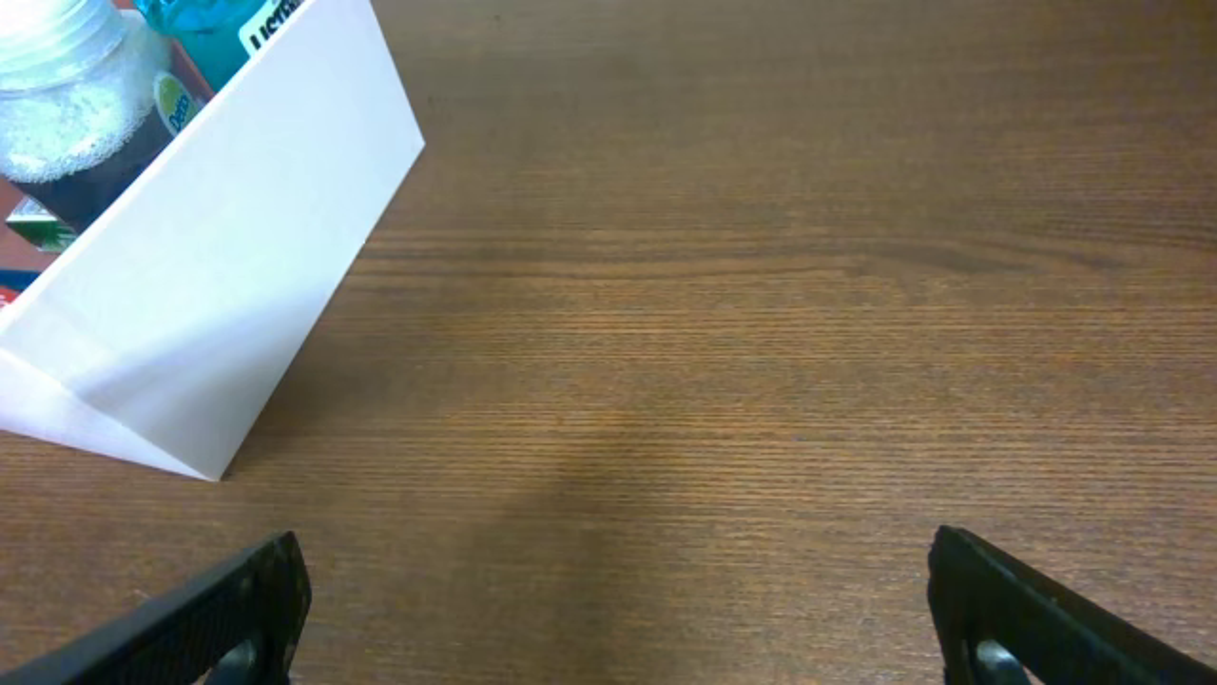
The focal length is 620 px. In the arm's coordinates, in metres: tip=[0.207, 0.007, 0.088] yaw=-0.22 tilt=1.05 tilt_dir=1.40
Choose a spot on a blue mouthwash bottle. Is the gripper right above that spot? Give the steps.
Blue mouthwash bottle: pixel (221, 29)
Where the gripper would land: (632, 662)
Gap right in the image ≈ -0.127 m
Gap up in the image ≈ 0.173 m
Image right, in the arm's axes = (cos(yaw), sin(yaw)) = (cos(-0.22), sin(-0.22)) = (0.976, -0.218)
Image up, in the arm's axes = (-sin(yaw), cos(yaw)) = (0.218, 0.976)
Move = gap right · image right + gap up · image up = -0.127 · (0.976, -0.218) + 0.173 · (0.218, 0.976) = (-0.086, 0.197) m
New position = tip + move = (0.207, 0.007) + (-0.086, 0.197) = (0.121, 0.204) m
Length of the move = √((-0.086)² + 0.197²) = 0.215 m
Lined up (within 0.02 m)? 0.215 ≥ 0.02, so no
